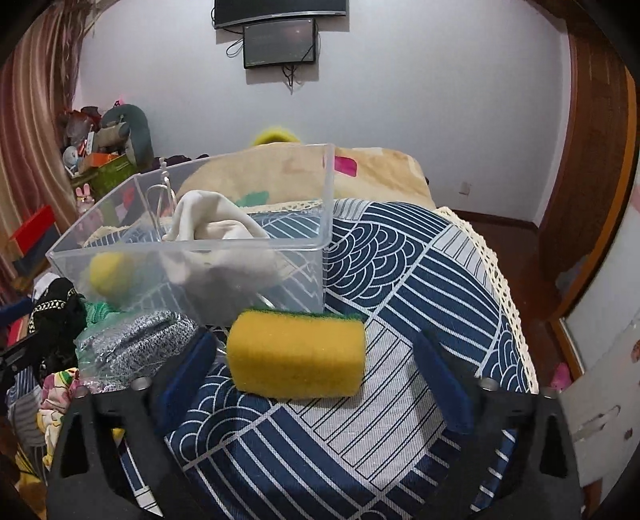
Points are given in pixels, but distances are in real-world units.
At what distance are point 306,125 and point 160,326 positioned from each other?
145.2 centimetres

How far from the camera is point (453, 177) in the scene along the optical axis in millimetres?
1406

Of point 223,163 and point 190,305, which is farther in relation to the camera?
point 223,163

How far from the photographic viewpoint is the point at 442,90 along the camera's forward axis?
40.92 inches

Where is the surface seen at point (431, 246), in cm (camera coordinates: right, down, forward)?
(9.2, -1.5, 17.5)

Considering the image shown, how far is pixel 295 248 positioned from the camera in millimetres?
102

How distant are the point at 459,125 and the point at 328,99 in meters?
0.834

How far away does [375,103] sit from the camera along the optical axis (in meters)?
1.162

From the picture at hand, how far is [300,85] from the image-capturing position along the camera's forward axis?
1124 millimetres

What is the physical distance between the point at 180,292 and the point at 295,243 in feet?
0.274

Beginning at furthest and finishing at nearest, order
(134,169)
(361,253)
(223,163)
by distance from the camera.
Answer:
(134,169), (223,163), (361,253)

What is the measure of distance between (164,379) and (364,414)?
0.096 metres

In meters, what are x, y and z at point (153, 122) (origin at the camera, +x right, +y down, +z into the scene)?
(-1.096, -0.985, 1.217)

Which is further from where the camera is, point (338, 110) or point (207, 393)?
point (338, 110)

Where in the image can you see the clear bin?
(240, 256)

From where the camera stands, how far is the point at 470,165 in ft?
4.357

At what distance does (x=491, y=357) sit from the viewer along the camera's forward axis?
0.108m

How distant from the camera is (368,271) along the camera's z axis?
0.173 m

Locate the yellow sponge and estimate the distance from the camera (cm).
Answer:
(296, 354), 10.0 cm
